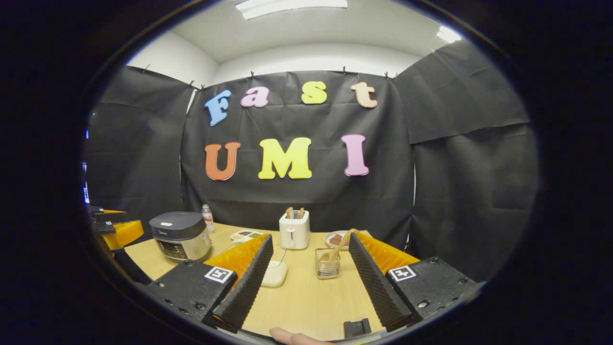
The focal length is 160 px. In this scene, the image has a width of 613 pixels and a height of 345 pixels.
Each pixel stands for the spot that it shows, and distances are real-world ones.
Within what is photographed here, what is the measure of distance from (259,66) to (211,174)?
1297 millimetres

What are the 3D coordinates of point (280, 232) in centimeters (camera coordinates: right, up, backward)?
(-12.5, -29.3, -65.5)

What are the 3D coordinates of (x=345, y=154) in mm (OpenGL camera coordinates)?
(241, 160, -979)

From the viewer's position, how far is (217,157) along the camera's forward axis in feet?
3.273

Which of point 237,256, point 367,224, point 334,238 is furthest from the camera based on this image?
point 367,224

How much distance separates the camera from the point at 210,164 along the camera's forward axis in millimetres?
990

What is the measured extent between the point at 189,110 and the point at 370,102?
61.01 inches

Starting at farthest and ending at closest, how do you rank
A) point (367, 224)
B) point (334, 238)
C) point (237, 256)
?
point (367, 224)
point (334, 238)
point (237, 256)

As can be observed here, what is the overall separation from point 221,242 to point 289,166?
0.671 m

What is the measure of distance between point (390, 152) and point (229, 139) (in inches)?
45.84

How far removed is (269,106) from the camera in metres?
1.027

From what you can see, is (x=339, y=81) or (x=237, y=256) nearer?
(x=237, y=256)

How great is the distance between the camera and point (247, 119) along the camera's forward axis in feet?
3.349

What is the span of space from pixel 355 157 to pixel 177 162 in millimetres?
1353

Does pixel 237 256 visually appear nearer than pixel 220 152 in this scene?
Yes

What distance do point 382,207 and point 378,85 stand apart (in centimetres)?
114.5

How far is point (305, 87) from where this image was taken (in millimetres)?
1046

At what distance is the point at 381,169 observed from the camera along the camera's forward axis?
37.49 inches

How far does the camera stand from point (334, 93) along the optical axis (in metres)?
1.034

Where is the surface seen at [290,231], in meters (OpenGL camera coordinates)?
(-0.076, -0.278, -0.636)

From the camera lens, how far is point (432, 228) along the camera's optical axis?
683mm

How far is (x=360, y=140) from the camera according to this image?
38.39 inches

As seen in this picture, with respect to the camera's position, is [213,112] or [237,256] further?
[213,112]
